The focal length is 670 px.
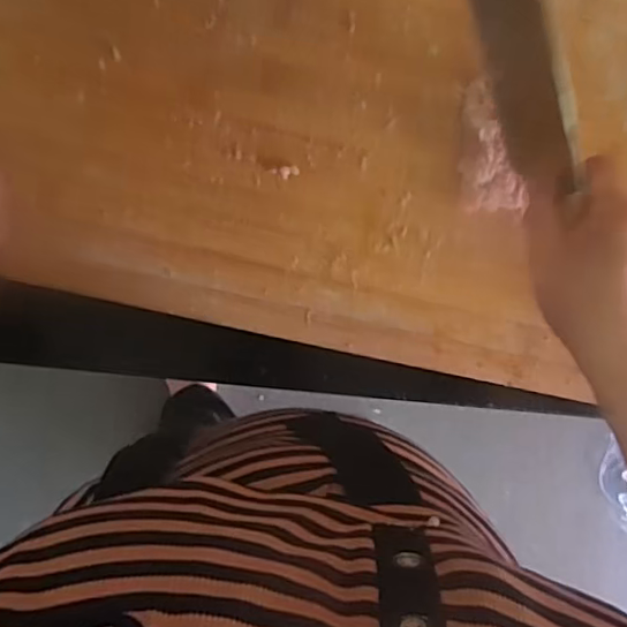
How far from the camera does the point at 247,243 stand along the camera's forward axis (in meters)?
0.465

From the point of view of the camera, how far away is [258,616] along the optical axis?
21.6 centimetres

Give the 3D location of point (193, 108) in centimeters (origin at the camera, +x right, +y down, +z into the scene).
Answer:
(-8.1, -14.1, 46.1)

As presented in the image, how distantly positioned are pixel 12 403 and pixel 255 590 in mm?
941

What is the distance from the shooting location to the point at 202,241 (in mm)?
462

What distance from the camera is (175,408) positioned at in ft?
3.686

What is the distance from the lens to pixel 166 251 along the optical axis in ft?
1.506

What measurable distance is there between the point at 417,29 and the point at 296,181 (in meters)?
0.143

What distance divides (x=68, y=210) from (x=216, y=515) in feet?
0.874

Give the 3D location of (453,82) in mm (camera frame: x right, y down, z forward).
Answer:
(103, -170, 477)

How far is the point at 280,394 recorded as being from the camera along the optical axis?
1.192 metres

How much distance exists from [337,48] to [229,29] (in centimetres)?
7.5

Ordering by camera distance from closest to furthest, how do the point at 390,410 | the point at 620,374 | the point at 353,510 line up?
1. the point at 353,510
2. the point at 620,374
3. the point at 390,410

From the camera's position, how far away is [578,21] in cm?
48.2

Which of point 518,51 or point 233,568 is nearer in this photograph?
point 233,568

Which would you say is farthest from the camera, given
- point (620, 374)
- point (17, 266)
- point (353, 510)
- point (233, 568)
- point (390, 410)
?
point (390, 410)

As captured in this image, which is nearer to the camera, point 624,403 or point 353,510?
point 353,510

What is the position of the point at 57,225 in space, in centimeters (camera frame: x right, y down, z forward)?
(-16.2, -5.8, 44.5)

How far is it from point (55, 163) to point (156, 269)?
0.300 feet

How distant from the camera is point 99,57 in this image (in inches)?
17.87

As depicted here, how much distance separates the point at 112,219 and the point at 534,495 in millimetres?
1019

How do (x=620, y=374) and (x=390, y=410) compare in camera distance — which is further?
(x=390, y=410)

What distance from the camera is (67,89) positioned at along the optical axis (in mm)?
450
